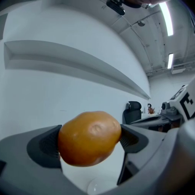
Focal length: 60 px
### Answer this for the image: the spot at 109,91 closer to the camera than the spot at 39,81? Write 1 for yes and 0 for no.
0

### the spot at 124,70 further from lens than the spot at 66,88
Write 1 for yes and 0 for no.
1

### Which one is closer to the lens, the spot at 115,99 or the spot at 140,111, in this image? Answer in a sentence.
Out of the spot at 115,99 and the spot at 140,111, closest to the camera is the spot at 115,99.

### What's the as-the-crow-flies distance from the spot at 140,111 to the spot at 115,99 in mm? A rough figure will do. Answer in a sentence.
The spot at 140,111 and the spot at 115,99 are 690 mm apart.

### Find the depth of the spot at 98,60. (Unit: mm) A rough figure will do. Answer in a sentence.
The range from the camera to the spot at 98,60 is 463 mm.

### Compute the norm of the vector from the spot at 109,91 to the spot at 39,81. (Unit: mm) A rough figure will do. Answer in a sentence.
As the crow flies, the spot at 109,91 to the spot at 39,81 is 700 mm.

